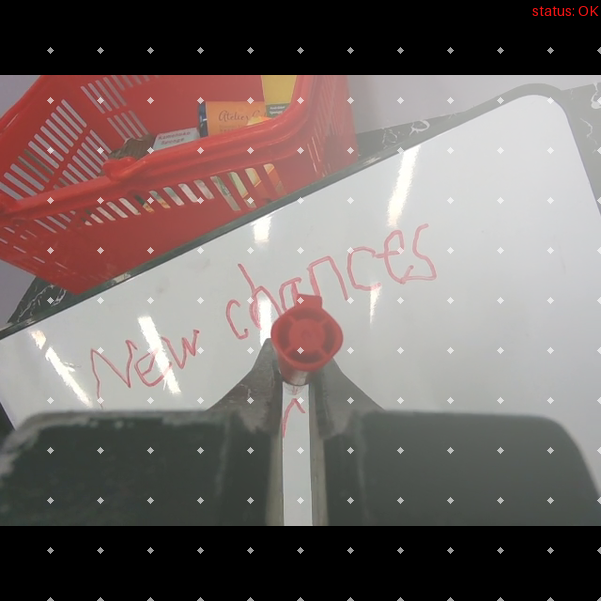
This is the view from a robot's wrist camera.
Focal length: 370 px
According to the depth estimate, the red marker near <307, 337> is 7.5 cm from the camera.
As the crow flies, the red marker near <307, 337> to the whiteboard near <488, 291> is 17.9 cm.
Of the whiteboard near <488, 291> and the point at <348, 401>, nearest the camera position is the point at <348, 401>.
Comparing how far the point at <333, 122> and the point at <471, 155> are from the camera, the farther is the point at <333, 122>.
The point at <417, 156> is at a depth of 21.4 cm.
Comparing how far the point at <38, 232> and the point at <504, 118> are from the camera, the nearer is the point at <504, 118>.
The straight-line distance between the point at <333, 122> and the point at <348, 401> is 34.3 cm.
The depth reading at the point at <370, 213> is 22.1 cm.
